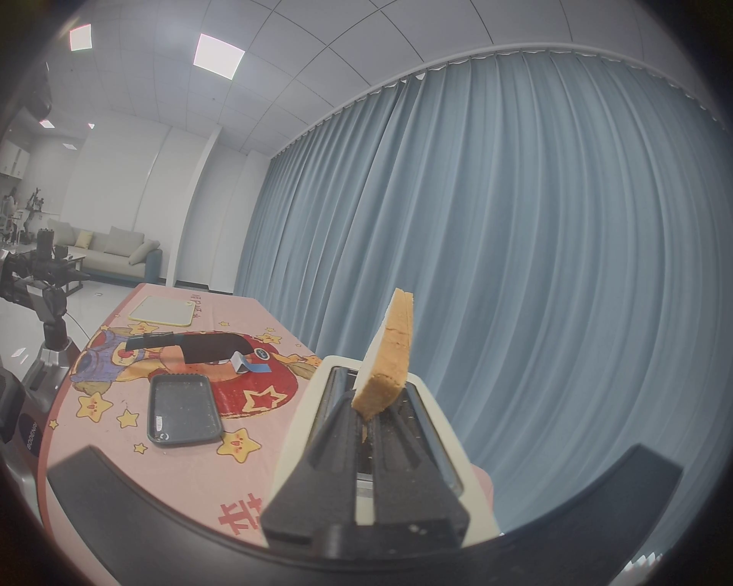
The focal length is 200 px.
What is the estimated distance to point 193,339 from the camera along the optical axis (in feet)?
1.04

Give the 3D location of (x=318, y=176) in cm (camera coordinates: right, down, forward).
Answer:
(-48.3, -117.3, 179.0)

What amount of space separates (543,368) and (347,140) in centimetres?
209.7

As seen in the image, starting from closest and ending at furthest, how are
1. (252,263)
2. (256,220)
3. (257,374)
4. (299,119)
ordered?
(257,374) < (299,119) < (252,263) < (256,220)

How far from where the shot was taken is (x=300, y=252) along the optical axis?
1.75m

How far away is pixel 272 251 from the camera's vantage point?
2254mm

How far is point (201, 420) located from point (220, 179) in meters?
4.32

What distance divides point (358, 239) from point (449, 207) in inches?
23.09

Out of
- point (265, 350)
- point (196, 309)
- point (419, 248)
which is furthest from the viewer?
point (419, 248)

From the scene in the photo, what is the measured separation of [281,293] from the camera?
1886mm

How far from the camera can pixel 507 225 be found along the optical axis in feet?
2.24

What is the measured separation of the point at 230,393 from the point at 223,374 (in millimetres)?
61

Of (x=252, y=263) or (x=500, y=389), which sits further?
(x=252, y=263)

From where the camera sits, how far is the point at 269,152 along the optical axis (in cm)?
308.4

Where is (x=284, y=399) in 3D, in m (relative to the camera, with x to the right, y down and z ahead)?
(-0.156, 0.204, 0.334)

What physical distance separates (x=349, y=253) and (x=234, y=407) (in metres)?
1.08

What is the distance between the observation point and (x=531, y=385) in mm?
549

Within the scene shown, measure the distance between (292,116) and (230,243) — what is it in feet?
7.94

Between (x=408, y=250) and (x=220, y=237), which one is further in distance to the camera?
(x=220, y=237)

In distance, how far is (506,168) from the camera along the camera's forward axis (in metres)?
0.68

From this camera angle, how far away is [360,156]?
1382 millimetres

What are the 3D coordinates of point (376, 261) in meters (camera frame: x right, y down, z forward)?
(0.059, -0.178, 1.129)

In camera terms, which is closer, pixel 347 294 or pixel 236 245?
pixel 347 294
